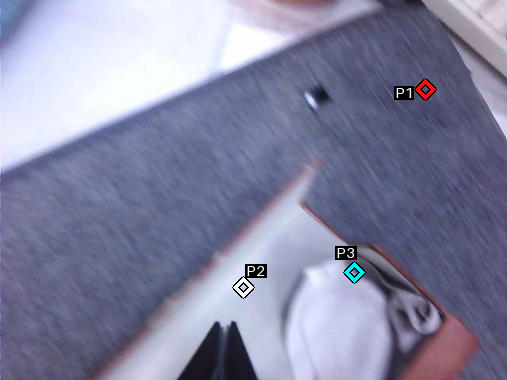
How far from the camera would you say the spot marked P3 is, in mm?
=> 168
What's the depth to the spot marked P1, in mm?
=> 201
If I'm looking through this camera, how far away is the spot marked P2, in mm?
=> 163
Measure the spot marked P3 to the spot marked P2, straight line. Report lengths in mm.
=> 52
